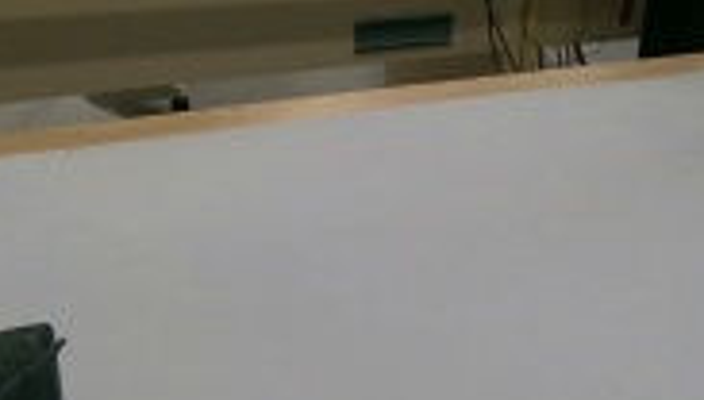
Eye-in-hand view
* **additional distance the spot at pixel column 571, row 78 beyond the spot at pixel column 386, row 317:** 13.2 in.
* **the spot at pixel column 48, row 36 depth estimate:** 55.1 in.
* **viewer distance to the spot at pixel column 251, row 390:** 9.9 in.
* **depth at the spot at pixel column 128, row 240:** 13.4 in.
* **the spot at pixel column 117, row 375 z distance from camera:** 10.1 in.
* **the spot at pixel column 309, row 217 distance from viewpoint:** 14.4 in.
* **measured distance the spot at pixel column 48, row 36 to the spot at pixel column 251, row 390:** 50.2 in.
